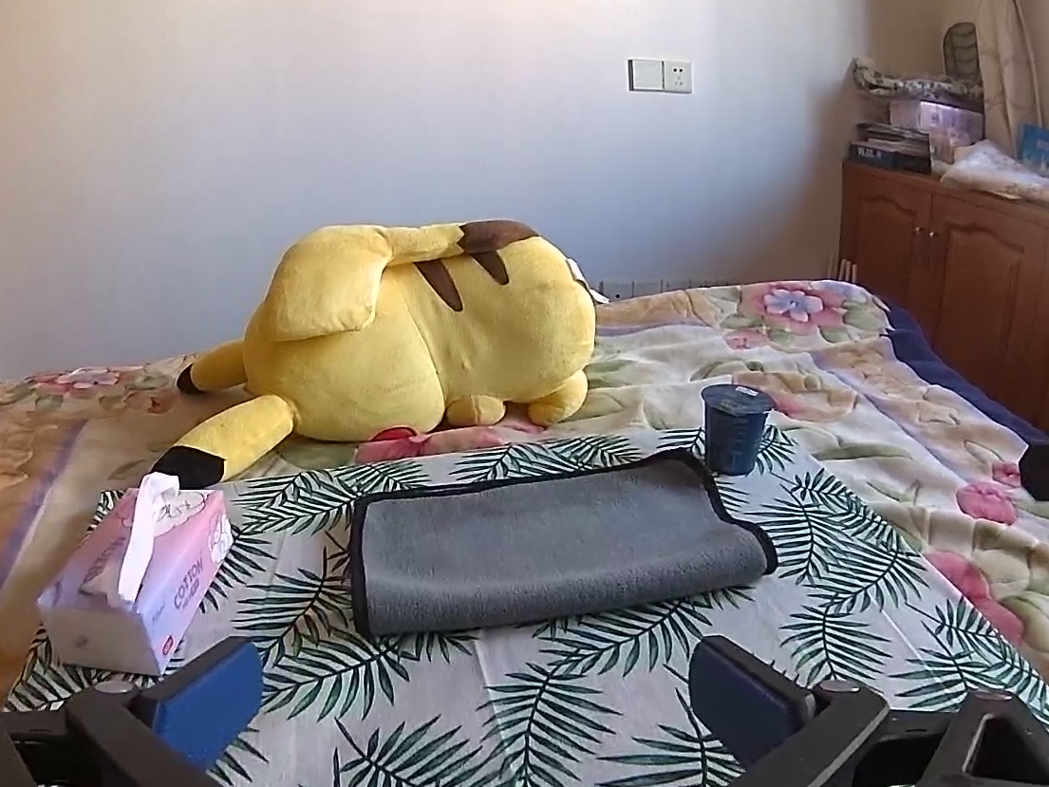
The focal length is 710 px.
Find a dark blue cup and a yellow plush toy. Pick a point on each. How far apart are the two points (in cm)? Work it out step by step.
Dark blue cup: pixel (732, 428), depth ≈ 59.9 cm
Yellow plush toy: pixel (417, 341), depth ≈ 72.8 cm
Gap in the image plane ≈ 30.6 cm
Depth gap = 72.8 − 59.9 = 12.9 cm
Straight-line distance = √(gap in the image plane² + depth gap²) = √(30.6² + 12.9²) = 33.2 cm
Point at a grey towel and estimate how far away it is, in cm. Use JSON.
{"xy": [550, 550], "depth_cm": 51.6}
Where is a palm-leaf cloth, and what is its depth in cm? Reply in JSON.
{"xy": [550, 725], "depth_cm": 38.1}
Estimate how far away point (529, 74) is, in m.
1.518
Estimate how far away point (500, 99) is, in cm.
154.2
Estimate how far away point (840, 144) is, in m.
1.670
